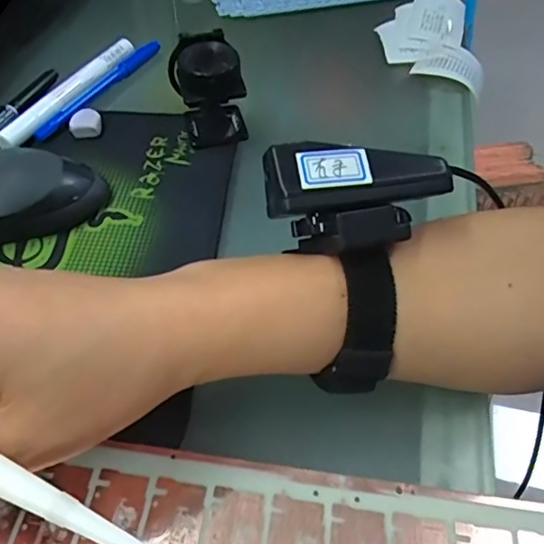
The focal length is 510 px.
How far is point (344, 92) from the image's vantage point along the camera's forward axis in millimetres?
447

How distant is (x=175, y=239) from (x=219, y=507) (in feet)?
0.50

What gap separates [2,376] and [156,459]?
0.09 m

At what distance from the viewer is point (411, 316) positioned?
19.7cm

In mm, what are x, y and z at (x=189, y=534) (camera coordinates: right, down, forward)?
(-32, 102, 198)

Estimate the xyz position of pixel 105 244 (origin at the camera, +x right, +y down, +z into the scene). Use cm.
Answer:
(-9.6, -1.6, 29.5)

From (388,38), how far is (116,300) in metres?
0.36

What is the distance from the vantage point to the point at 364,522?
20.1cm

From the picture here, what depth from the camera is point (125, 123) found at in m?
0.37

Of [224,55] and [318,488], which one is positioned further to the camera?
[224,55]

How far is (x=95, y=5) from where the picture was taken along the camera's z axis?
57.5cm

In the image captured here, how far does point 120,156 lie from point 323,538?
10.40 inches

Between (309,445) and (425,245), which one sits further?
(309,445)

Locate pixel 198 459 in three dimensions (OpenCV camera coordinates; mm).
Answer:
(-31, 79, 215)

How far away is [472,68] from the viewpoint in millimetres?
410

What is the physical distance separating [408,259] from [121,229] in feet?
0.57

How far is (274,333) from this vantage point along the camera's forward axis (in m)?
0.18

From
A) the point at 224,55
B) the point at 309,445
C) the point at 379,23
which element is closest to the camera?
the point at 309,445

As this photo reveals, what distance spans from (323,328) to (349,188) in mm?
53

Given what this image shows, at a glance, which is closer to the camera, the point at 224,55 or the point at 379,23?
the point at 224,55

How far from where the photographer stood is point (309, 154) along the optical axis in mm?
193

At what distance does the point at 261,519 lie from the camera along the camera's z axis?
0.20 m

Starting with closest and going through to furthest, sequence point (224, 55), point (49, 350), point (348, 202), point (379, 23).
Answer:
point (49, 350) → point (348, 202) → point (224, 55) → point (379, 23)
